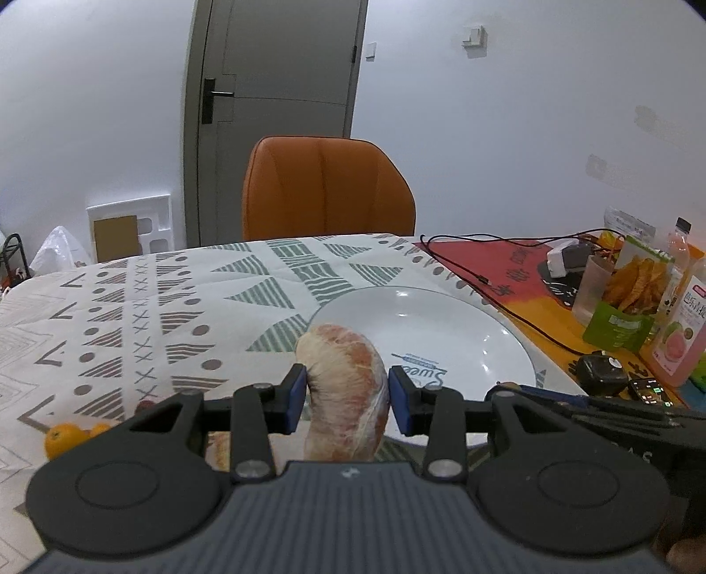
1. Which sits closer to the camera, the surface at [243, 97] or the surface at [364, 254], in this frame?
the surface at [364, 254]
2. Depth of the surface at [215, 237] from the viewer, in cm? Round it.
162 cm
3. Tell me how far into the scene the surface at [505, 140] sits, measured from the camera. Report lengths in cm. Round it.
85 cm
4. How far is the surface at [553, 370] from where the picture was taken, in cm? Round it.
30 cm
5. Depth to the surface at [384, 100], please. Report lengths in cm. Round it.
135 cm
